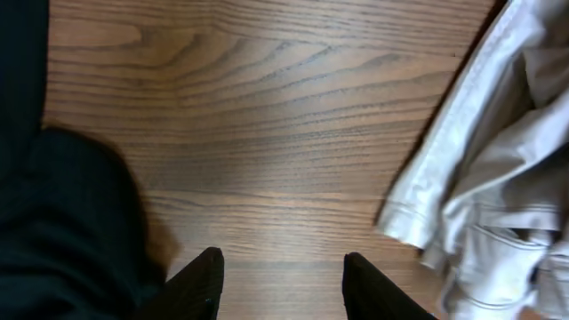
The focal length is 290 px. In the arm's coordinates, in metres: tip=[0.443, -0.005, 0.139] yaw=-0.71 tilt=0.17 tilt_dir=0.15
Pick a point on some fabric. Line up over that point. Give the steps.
Fabric: pixel (80, 274)
Where the gripper would land: (264, 144)
Error right in the image: about -0.147 m
Error up in the image: about -0.096 m
Image right, in the arm's axes = (cos(yaw), sin(yaw)) = (cos(-0.71), sin(-0.71)) = (0.758, -0.652)
Image up, in the arm's axes = (-sin(yaw), cos(yaw)) = (0.652, 0.758)
Move = error right * image right + error up * image up = -0.147 * (0.758, -0.652) + (-0.096) * (0.652, 0.758) = (-0.174, 0.023) m
Goal = tip + move = (0.443, -0.005) + (-0.174, 0.023) = (0.269, 0.018) m
Distance to move = sqrt((-0.174)^2 + 0.023^2) = 0.176 m
Already lined up (within 0.02 m)? 0.176 >= 0.02, so no
